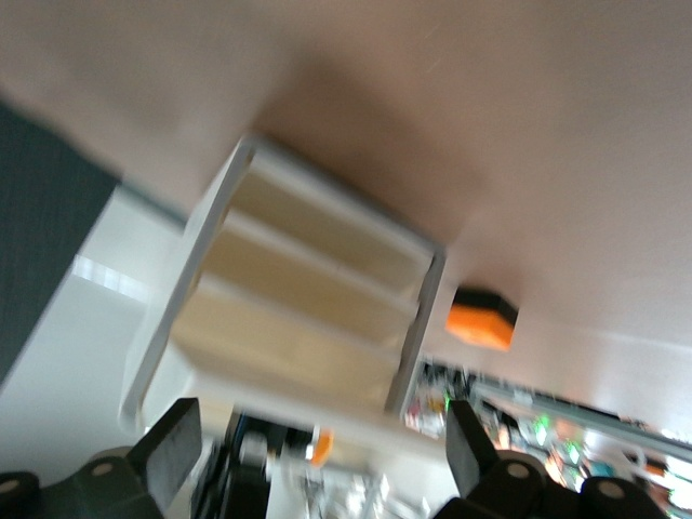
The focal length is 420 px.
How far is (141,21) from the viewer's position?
0.33 metres

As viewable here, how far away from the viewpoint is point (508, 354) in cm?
96.5

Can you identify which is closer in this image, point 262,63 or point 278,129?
point 262,63

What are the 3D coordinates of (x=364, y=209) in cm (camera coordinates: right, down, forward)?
(1.8, -6.3, 48.0)

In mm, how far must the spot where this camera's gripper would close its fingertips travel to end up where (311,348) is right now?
312

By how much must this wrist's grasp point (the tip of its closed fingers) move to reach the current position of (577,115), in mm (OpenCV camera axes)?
(150, -153, 89)

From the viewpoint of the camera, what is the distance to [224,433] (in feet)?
1.30

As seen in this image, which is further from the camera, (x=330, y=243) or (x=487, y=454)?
(x=330, y=243)

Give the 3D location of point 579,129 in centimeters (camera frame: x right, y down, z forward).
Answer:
(14.5, -8.5, 26.3)

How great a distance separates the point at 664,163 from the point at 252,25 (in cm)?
28.6

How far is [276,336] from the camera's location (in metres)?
0.45

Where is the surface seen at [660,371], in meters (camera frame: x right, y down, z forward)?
(0.502, 0.173, 0.671)

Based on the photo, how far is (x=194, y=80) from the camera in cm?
37.9

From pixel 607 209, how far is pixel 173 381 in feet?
1.22

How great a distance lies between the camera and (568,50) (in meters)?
0.22

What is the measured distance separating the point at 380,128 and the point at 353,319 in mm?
230

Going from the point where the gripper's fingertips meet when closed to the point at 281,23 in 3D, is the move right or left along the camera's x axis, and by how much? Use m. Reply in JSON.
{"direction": "left", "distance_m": 0.034}

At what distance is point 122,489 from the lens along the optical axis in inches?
3.75

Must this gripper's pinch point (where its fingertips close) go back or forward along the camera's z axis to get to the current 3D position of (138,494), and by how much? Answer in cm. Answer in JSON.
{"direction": "back", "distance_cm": 7.6}

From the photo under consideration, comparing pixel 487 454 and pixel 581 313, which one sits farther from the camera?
pixel 581 313

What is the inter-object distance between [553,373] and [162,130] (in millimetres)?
955

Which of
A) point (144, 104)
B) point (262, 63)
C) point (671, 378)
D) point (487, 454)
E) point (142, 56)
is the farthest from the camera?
point (671, 378)

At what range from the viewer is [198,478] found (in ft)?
1.28

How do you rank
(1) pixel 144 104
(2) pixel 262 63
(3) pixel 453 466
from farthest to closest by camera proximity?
(1) pixel 144 104, (2) pixel 262 63, (3) pixel 453 466

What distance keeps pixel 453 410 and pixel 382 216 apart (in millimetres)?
364

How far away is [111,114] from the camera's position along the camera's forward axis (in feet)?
1.71

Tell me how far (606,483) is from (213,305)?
1.215 feet
